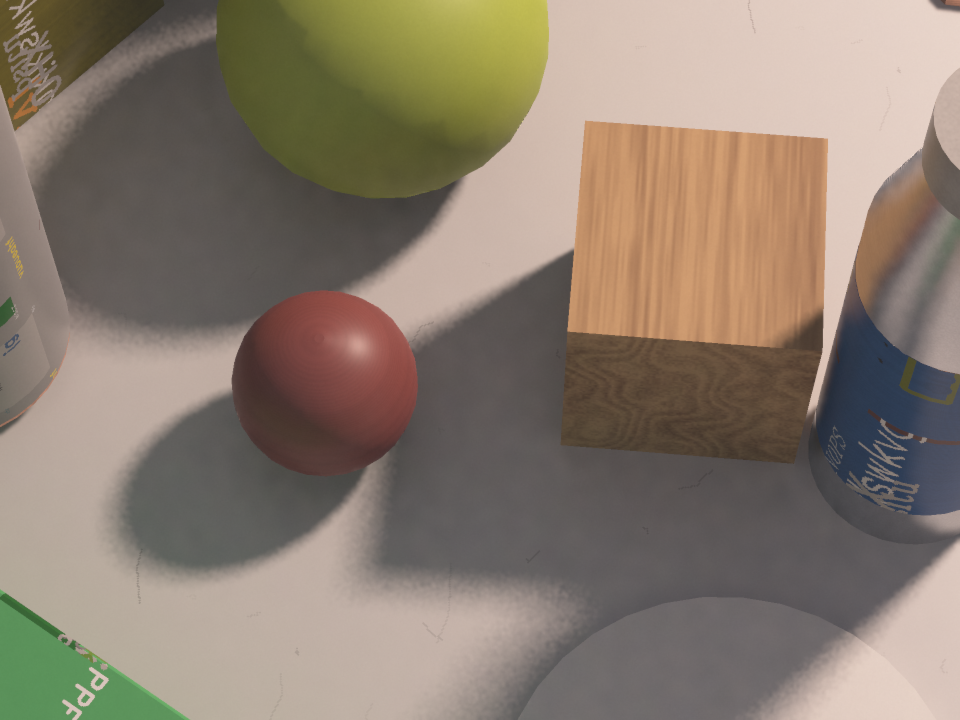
the block depth value:
0.492 m
the ball grasp width:
0.039 m
the ball depth estimate:
0.498 m
the block est. width:
0.051 m
